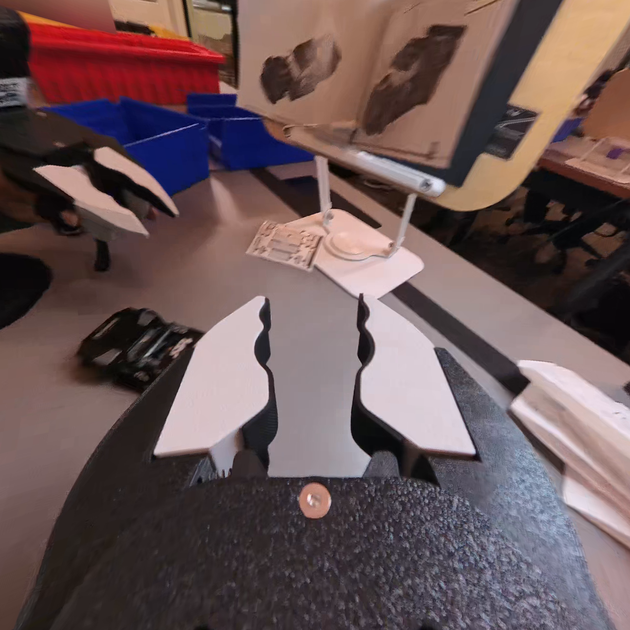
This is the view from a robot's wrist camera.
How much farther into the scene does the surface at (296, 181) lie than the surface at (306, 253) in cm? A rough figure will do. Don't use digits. twenty centimetres
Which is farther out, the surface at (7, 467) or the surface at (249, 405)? the surface at (7, 467)
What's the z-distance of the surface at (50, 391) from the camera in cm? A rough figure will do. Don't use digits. twenty-four centimetres
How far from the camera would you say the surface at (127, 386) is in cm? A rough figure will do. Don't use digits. twenty-six centimetres
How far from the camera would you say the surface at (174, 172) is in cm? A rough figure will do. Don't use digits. forty-eight centimetres
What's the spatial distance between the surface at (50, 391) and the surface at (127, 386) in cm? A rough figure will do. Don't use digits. six centimetres
